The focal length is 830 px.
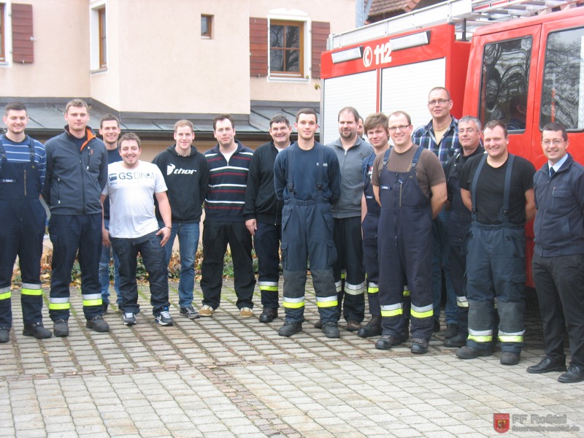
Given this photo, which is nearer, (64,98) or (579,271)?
(579,271)

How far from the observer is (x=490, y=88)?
7.21 metres

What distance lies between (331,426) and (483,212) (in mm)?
2371

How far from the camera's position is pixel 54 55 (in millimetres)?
17438

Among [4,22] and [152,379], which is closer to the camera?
[152,379]

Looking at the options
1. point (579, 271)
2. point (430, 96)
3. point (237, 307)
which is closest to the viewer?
point (579, 271)

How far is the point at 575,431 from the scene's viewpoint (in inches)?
189

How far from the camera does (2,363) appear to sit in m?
6.45

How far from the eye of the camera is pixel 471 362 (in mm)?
6496

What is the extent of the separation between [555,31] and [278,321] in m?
3.67

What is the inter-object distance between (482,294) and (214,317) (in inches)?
115

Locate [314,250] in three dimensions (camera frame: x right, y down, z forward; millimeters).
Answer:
(198, 282, 7371)

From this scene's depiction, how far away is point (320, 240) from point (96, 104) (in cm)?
1168

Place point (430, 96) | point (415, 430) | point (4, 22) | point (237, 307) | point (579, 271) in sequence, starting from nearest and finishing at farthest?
point (415, 430), point (579, 271), point (430, 96), point (237, 307), point (4, 22)

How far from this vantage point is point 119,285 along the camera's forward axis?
8.06 m

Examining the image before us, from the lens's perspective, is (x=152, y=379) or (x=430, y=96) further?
(x=430, y=96)

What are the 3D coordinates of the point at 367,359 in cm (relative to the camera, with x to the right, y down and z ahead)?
(60, 112, 659)

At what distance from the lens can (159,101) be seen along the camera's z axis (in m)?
17.2

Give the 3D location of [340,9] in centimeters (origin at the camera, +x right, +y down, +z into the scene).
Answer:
(116, -500, 1975)

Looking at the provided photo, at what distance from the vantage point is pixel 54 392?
566 cm

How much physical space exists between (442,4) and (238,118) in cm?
1047

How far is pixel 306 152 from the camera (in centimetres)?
738

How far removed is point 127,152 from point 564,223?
12.9ft
